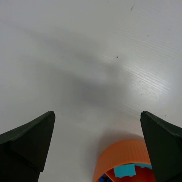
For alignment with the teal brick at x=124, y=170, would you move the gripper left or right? right
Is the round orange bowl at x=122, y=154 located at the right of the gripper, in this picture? yes
